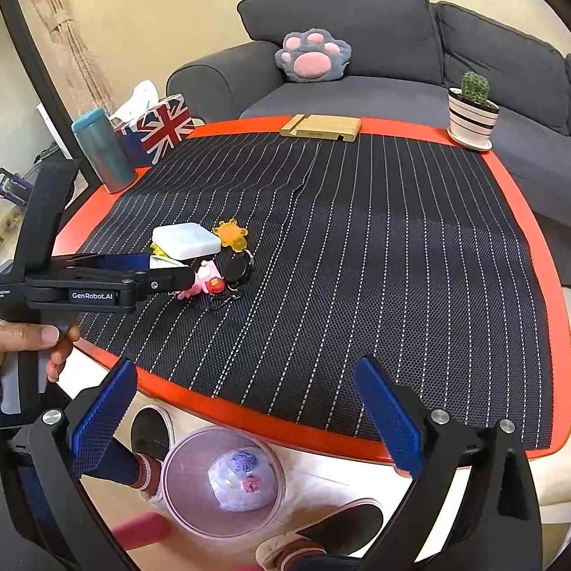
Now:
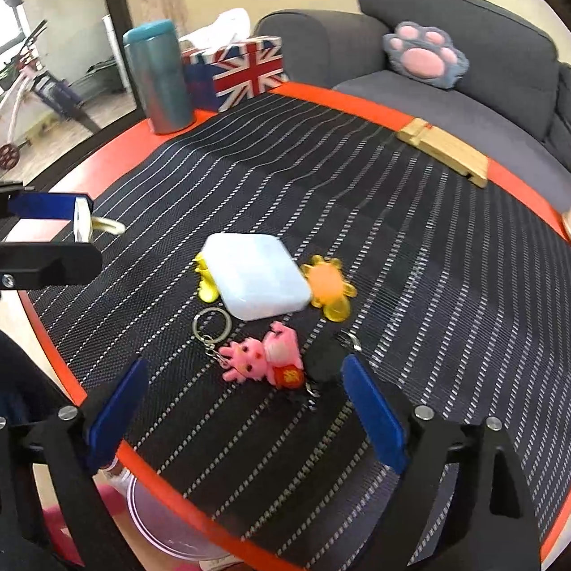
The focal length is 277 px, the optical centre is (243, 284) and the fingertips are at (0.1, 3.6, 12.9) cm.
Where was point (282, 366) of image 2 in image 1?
[208, 279]
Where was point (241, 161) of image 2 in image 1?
[172, 190]
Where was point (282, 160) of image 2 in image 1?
[199, 181]
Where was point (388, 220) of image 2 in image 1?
[269, 189]
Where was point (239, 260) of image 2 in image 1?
[172, 234]
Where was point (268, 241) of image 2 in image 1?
[191, 224]
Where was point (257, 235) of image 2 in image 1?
[184, 223]
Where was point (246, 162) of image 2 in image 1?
[175, 190]
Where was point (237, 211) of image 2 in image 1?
[174, 219]
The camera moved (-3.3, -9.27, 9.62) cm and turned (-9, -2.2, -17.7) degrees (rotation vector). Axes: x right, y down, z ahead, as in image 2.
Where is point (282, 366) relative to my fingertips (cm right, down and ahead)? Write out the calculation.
Same point in image 1: (208, 279)
Lens distortion: small
Without the rotation = (208, 279) rotated by (9, 2.2, 17.7) degrees = (228, 227)
Shift in y = 227 − 366 = -139 px
Pixels from centre = 227 − 284 = -57 px
Depth = (focal length × move down − pixels from centre × move ahead) / shift = (277 × (-9.27) − (-57) × 9.62) / (-139) = (-2567.79 − (-548.34)) / (-139) = -2019.45 / (-139) = 14.5 cm
Right of the camera ≈ 2.1 cm
Down from the camera ≈ 4.5 cm
From the fingertips = (right, down, depth) − fingertips = (2.1, 4.5, 14.5) − (0.1, 3.6, 12.9) = (2.0, 0.9, 1.6) cm
Is that point where the fingertips would close? maybe
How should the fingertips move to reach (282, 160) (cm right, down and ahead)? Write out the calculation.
Same point in image 1: (199, 181)
Lens distortion: small
Without the rotation = (199, 181) rotated by (9, 2.2, 17.7) degrees = (250, 121)
Shift in y = 121 − 160 = -39 px
Pixels from centre = 121 − 284 = -163 px
Depth = (focal length × move down − pixels from centre × move ahead) / shift = (277 × (-9.27) − (-163) × 9.62) / (-39) = (-2567.79 − (-1568.06)) / (-39) = -999.73 / (-39) = 25.6 cm
Right of the camera ≈ 4.0 cm
Down from the camera ≈ -12.3 cm
From the fingertips = (right, down, depth) − fingertips = (4.0, -12.3, 25.6) − (0.1, 3.6, 12.9) = (3.9, -15.9, 12.7) cm
Is that point where the fingertips would close? no
